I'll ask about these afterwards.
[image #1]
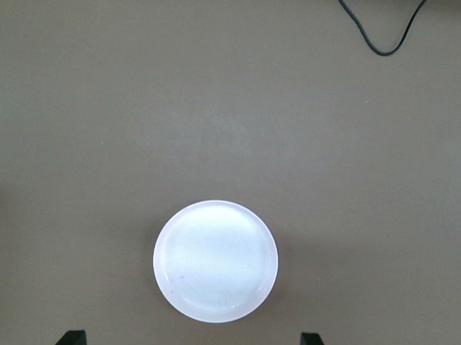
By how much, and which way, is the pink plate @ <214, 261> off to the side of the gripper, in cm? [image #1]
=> 0.4 cm to the right
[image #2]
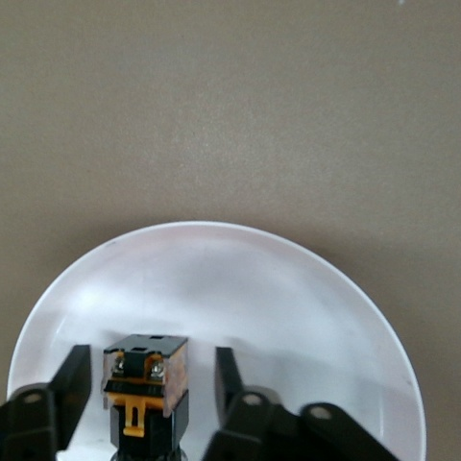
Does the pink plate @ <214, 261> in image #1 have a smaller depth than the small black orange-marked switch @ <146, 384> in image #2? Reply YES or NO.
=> NO
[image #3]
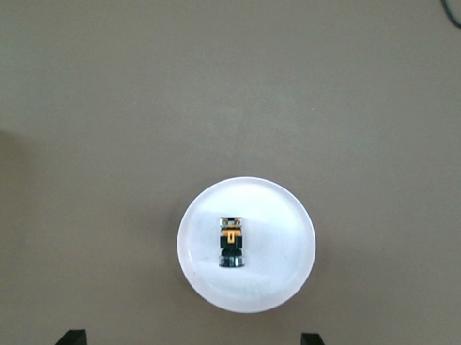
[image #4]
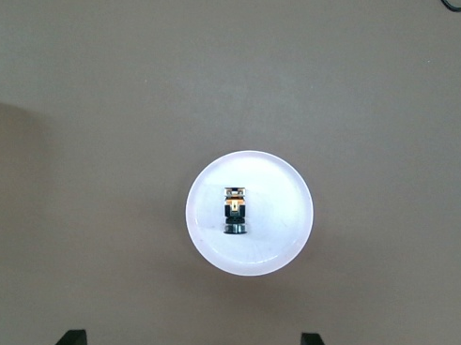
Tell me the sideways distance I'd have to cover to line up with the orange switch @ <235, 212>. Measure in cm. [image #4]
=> 3.4 cm to the right
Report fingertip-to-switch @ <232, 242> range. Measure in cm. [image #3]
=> ~30.6 cm
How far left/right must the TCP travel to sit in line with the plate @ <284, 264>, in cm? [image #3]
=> 10.0 cm to the right
